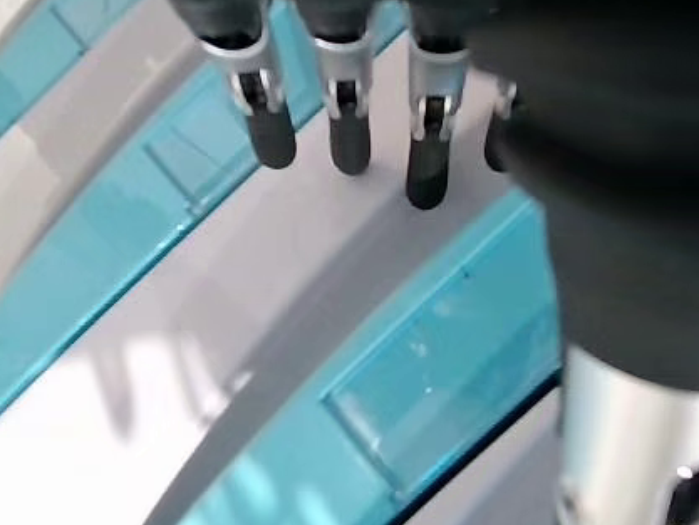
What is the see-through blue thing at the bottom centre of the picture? A shiny, translucent blue panel
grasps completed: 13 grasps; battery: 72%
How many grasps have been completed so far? 13 grasps
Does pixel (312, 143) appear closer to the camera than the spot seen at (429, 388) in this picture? no
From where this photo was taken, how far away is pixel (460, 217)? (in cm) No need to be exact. roughly 18 cm
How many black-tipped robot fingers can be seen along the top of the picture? Four black-tipped fingers can be seen.
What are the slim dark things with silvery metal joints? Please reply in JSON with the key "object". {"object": "robot fingers"}
